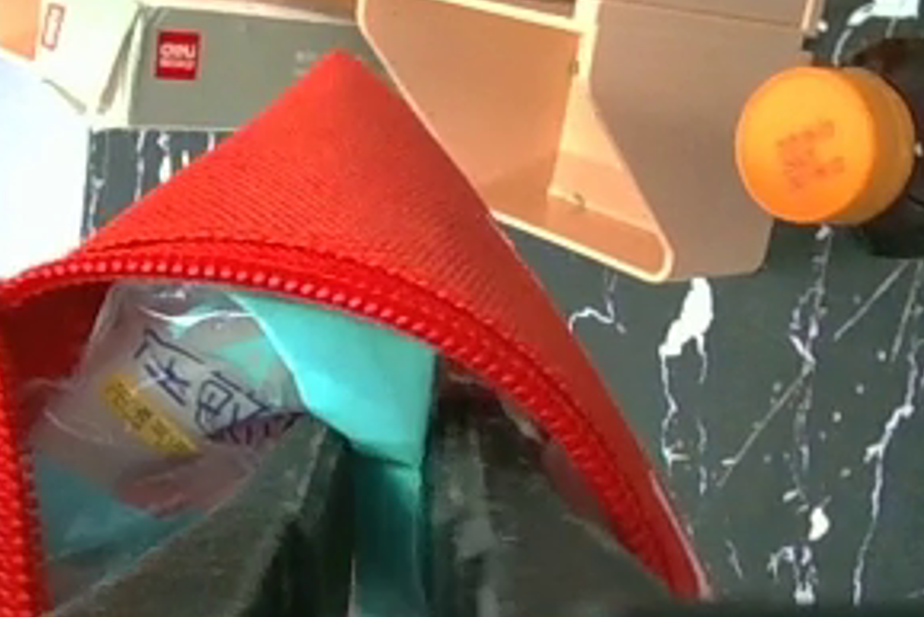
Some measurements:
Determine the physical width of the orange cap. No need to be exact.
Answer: A gripper closing on the orange cap needs an opening of about 0.03 m.
